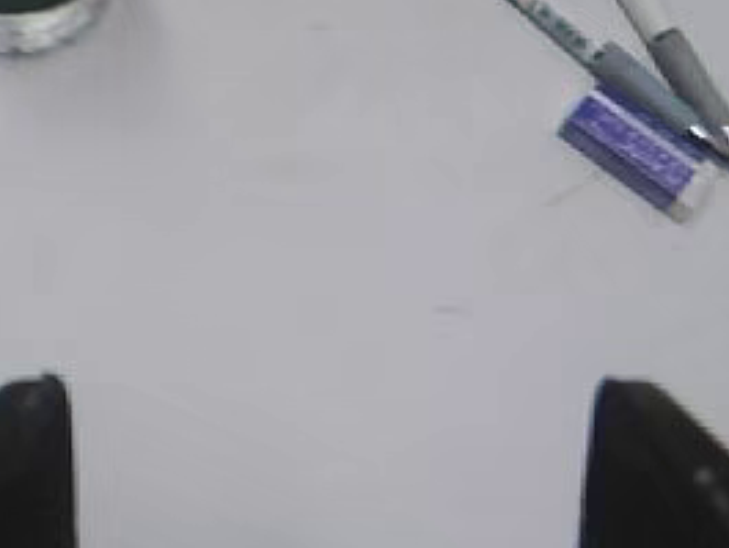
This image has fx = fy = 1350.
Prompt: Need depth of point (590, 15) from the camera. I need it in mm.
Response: Approx. 469 mm.

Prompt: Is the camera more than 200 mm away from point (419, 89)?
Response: Yes.

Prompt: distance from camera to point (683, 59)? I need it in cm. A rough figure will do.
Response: Approx. 45 cm.

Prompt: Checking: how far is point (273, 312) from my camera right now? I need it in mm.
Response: Approx. 396 mm.

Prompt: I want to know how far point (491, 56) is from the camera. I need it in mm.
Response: Approx. 453 mm.

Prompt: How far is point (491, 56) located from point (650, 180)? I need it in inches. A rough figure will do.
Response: Approx. 3 in.

